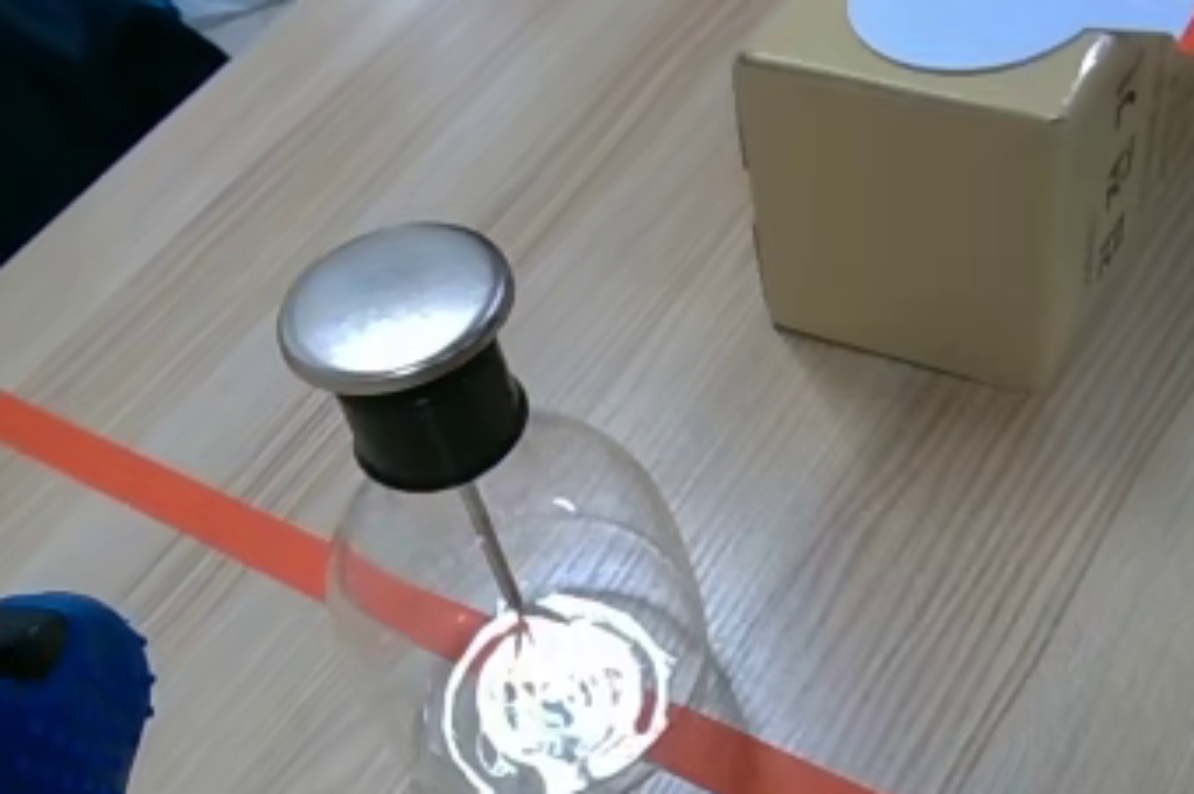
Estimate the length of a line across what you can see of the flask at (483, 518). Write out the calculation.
Real size ≈ 8.3 cm
Opposite edges: (326, 593), (626, 451)
Apparent size = √((626 - 326)² + (593 - 451)²) = 332 px
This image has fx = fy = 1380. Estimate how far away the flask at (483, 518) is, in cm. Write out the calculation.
Distance from the camera = focal length × real size / apparent size = 1380 × 8.3 / 332 = 34.5 cm
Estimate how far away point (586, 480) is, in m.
0.33
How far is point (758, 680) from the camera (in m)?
0.39
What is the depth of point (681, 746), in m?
0.38
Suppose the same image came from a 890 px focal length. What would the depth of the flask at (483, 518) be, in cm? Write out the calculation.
Distance from the camera = focal length × real size / apparent size = 890 × 8.3 / 332 = 22.3 cm
